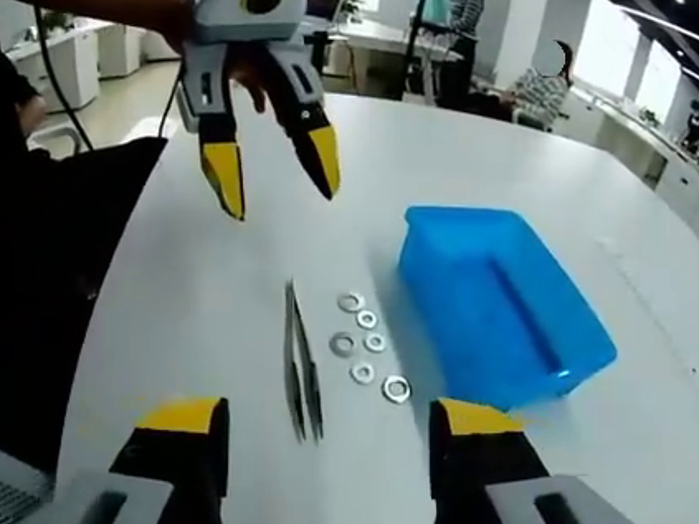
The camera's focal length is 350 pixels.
What's the camera's distance to point <395, 293>?
=> 274mm.
i need the depth for point <147, 63>
=> 3367mm.
Which is at less depth: point <600, 440> or point <351, 516>?
=> Point <351, 516>.
distance camera point <561, 316>
=> 242mm.
What is the distance between the camera and point <394, 352>?
=> 232mm.
What's the as-the-crow-flies distance from point <147, 63> to point <600, 440>?
=> 4955mm.
Where along the depth axis is point <185, 321>, counting from the camera?
=> 217mm.
Estimate the true distance between point <395, 293> and point <394, 352>.
=> 56mm.
